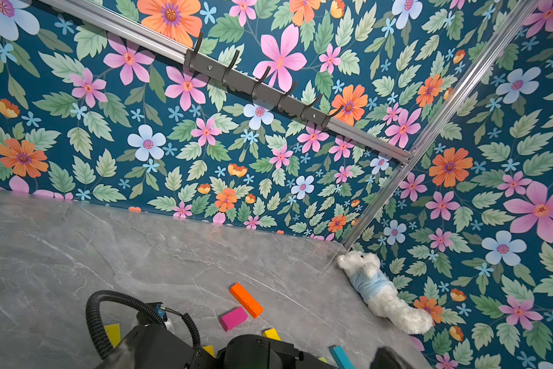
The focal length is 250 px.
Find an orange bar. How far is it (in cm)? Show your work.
Pixel: (241, 295)
Edge pixels: (232, 286), (259, 314)
Size in the image = sqrt((259 - 232)^2 + (314 - 286)^2) = 39 px
Real size: about 9.0 cm
Distance = focal length * real size / size in the image = 250 * 9.0 / 39 = 57.7 cm
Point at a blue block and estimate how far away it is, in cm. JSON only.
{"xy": [340, 356], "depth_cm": 58.3}
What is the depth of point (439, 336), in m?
0.76
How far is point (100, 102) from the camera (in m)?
0.53
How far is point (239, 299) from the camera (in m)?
0.60
